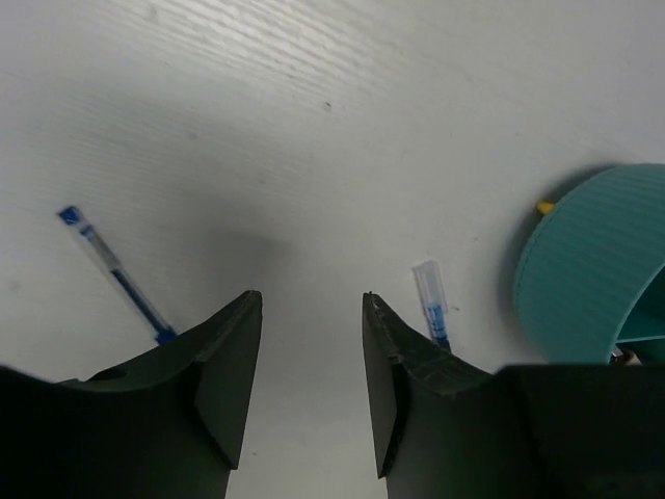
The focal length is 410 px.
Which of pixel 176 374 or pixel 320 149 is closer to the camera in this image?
pixel 176 374

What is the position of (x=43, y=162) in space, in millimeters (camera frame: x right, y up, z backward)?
(-135, 44, -194)

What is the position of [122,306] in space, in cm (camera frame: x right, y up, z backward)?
(-11.5, -3.0, -23.0)

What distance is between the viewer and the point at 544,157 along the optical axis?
25.6 centimetres

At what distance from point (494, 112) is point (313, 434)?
0.249 meters

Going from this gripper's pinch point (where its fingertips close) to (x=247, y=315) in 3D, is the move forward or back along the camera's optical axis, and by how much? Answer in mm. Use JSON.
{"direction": "back", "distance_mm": 20}

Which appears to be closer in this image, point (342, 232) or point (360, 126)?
point (360, 126)

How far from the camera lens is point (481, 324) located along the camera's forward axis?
297 millimetres

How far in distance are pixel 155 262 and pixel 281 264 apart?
0.070 meters

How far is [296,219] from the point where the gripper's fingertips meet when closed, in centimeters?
9.3

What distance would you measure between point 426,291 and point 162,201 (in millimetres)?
173

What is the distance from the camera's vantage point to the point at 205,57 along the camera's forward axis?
0.194 m

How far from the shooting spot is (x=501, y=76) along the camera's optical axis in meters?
0.230

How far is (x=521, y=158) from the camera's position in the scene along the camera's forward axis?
0.253 metres

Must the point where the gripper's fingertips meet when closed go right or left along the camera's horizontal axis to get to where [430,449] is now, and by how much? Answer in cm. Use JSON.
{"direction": "right", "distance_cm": 2.0}

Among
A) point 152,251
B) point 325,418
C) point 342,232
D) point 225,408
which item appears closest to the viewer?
point 225,408

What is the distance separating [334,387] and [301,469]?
0.259ft

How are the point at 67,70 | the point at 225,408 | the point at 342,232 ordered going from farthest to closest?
the point at 342,232
the point at 67,70
the point at 225,408

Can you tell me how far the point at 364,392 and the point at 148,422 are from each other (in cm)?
25.3

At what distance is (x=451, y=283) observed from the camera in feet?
0.907

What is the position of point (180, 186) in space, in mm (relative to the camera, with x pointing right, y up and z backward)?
(-76, 35, -213)

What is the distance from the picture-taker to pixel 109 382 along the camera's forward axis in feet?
0.220

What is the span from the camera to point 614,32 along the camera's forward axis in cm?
23.6

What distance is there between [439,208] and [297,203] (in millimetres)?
89

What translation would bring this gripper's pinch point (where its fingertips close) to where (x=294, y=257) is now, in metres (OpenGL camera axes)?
(-0.013, 0.014, -0.094)

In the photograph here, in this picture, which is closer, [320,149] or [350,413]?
[320,149]

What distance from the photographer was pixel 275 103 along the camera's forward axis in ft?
0.684
